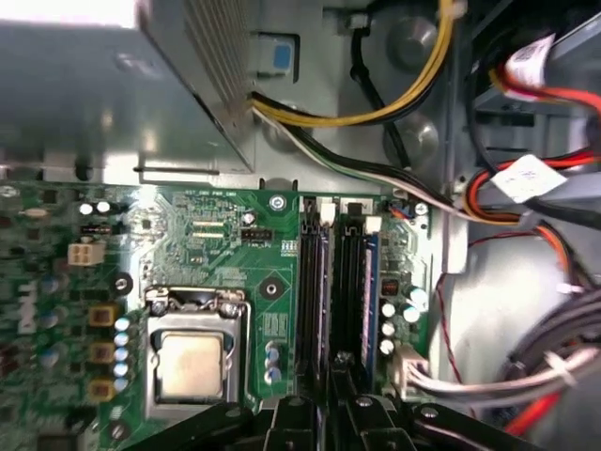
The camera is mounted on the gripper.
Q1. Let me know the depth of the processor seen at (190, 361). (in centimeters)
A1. 18.2

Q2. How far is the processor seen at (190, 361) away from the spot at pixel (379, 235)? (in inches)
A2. 4.3

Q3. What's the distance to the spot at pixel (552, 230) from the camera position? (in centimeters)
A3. 16.2

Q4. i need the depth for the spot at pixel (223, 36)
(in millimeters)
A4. 98

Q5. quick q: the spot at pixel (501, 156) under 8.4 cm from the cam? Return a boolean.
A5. False

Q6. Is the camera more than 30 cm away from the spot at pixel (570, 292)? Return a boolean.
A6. False

